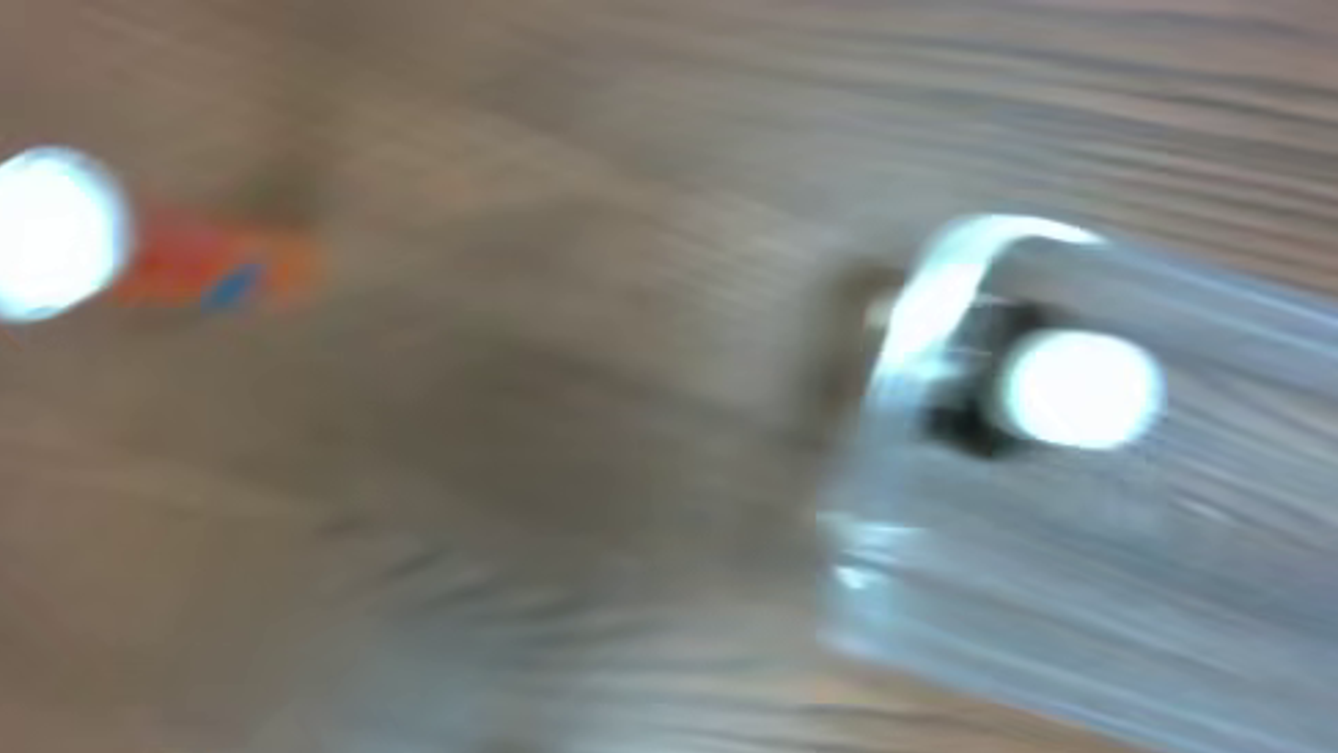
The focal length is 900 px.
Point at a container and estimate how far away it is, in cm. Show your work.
Position in the image: (1218, 581)
Edge pixels: (1149, 748), (1285, 292)
Apparent span = √((1285 - 1149)² + (748 - 292)²) = 476 px
Physical span ≈ 18.8 cm
Depth = focal length × physical span / apparent span = 900 × 18.8 / 476 = 35.5 cm
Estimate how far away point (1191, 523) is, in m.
0.352
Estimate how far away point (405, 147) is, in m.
0.330
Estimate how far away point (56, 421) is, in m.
0.351
